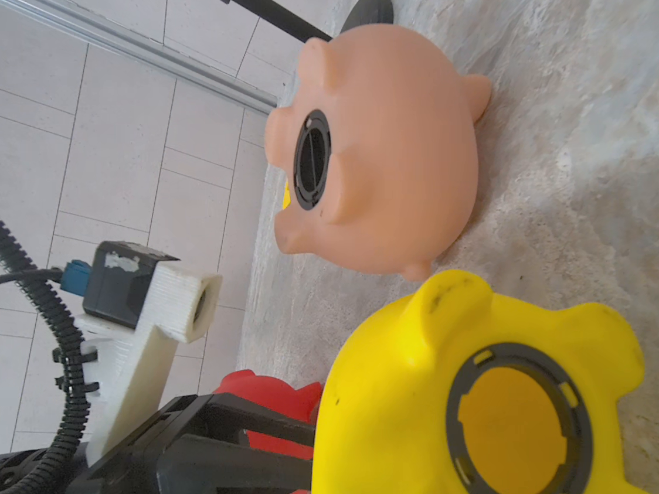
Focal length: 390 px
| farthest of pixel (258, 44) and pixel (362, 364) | Pixel (258, 44). |
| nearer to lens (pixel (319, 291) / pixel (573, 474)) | Pixel (573, 474). |
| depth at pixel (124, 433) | 19 cm. |
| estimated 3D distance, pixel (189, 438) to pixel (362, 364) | 11 cm. |
